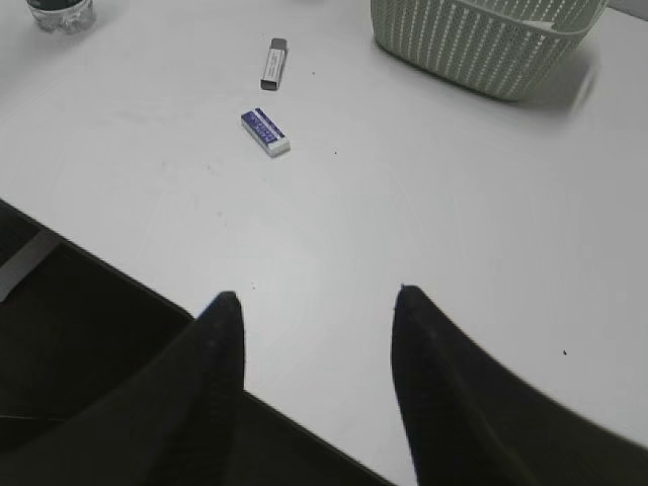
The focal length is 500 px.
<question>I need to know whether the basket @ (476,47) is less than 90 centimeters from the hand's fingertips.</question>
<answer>Yep</answer>
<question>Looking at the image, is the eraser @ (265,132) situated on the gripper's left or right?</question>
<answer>Left</answer>
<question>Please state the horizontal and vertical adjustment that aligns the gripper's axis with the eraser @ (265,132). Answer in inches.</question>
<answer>1.6 inches left, then 1.2 inches down</answer>
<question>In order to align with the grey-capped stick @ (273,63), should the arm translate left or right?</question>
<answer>Left</answer>
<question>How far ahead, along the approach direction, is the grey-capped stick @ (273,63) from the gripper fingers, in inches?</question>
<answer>Around 15.6 inches</answer>
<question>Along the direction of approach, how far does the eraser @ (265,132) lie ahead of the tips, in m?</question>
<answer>Around 0.319 meters</answer>
